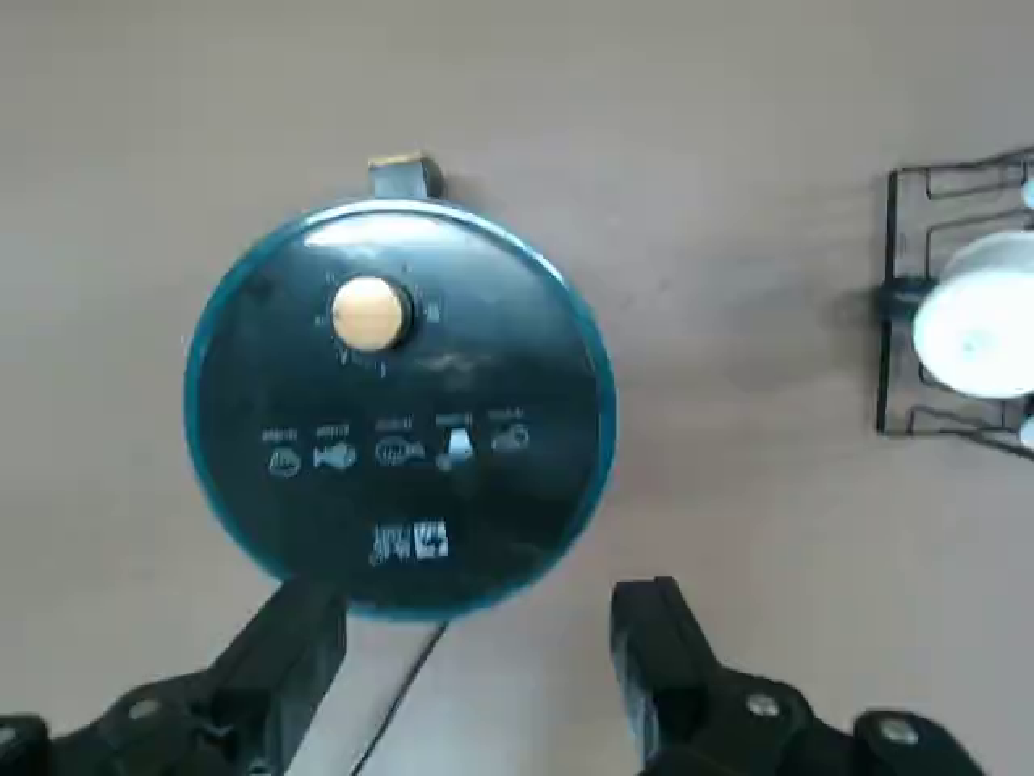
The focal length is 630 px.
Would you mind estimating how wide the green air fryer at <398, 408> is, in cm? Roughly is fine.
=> 21
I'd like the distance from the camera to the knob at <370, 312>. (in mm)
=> 270
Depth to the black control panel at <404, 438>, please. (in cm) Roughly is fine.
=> 30
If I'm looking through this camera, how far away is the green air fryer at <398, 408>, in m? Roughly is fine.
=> 0.30
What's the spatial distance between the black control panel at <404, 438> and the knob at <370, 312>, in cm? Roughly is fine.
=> 6
